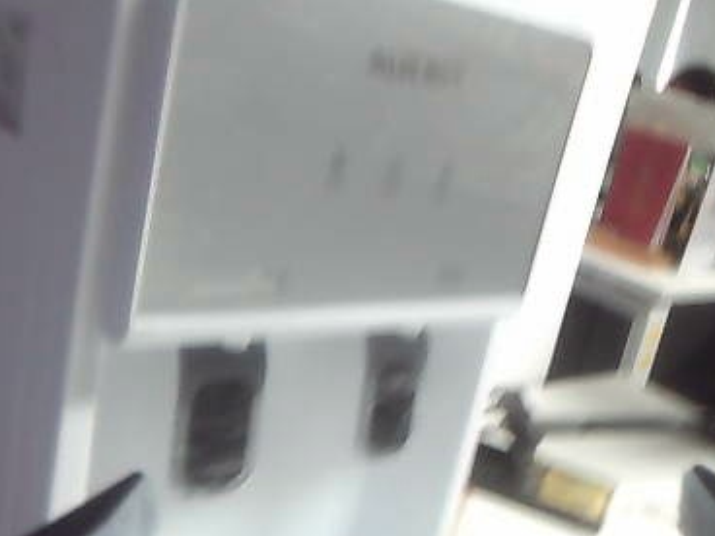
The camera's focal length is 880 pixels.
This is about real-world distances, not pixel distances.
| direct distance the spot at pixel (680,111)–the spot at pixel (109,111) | 175.4 centimeters |
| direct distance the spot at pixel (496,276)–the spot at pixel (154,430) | 19.5 centimeters |
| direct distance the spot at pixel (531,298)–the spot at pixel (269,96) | 66.0 centimeters |
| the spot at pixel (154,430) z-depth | 41.8 centimeters |
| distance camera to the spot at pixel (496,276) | 48.0 centimeters |
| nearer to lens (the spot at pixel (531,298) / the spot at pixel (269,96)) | the spot at pixel (269,96) |
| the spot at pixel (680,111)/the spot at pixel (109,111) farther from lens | the spot at pixel (680,111) |
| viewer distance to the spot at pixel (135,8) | 31.1 centimeters |
